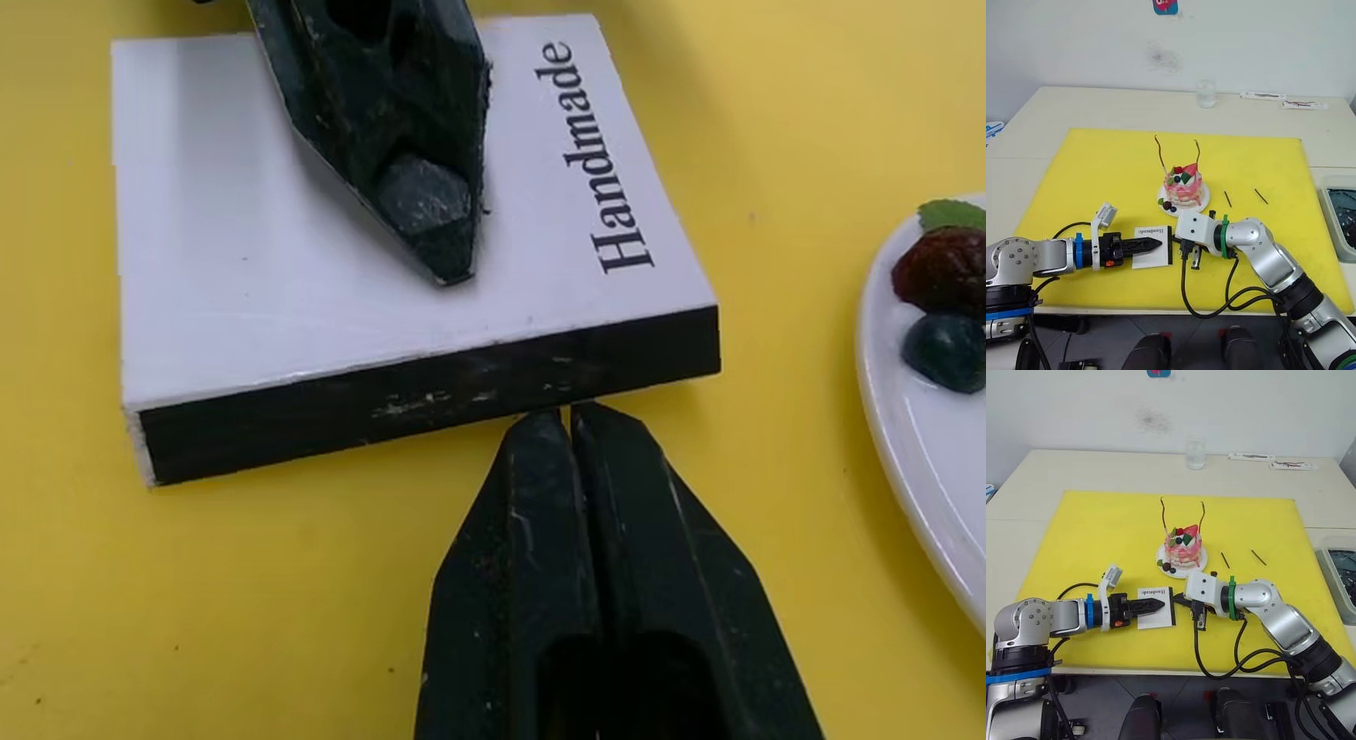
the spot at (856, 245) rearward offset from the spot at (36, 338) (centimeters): 4.2
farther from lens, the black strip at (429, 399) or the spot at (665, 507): black strip at (429, 399)
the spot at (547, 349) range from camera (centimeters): 9.6
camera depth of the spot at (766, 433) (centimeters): 11.1
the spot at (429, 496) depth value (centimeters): 9.5
